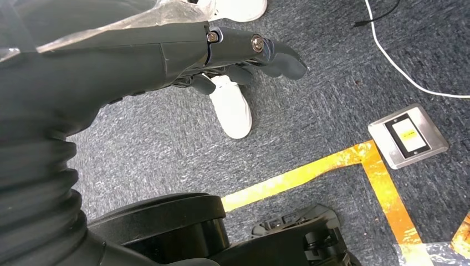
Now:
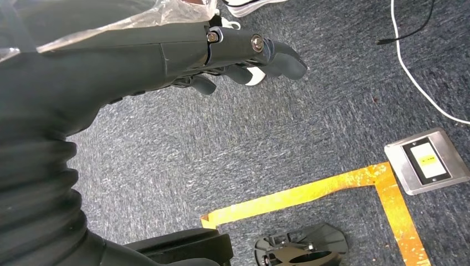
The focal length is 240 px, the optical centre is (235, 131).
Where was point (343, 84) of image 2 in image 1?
[325, 69]
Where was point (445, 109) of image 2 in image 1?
[421, 85]
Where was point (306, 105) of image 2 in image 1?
[292, 92]
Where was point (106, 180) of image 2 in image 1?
[99, 184]
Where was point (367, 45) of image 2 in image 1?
[345, 31]
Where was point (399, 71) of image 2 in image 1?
[377, 53]
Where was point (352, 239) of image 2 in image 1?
[344, 217]
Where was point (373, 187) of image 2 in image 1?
[360, 165]
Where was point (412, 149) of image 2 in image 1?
[393, 125]
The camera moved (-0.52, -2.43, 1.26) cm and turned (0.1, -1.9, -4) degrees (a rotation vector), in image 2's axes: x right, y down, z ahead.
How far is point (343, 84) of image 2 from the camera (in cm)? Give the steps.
Same point in image 1: (325, 69)
Lens distortion: small
With the camera's turn undone = (325, 69) rotated by (-0.1, 1.9, 4) degrees = (338, 75)
Shift in y = 75 − 84 = -9 px, too small to triangulate
Depth ≈ 60.3 cm
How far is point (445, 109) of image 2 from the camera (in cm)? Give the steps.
Same point in image 1: (421, 85)
Lens distortion: small
With the camera's turn undone = (421, 85) rotated by (-0.1, 1.9, 4) degrees = (437, 98)
Shift in y = 98 − 109 = -11 px
Pixels from centre = 98 − 131 = -33 px
Depth = (focal length × move down − pixels from centre × move ahead) / shift = (240 × (-2.43) − (-33) × 1.26) / (-11) = (-583.2 − (-41.58)) / (-11) = -541.62 / (-11) = 49.2 cm
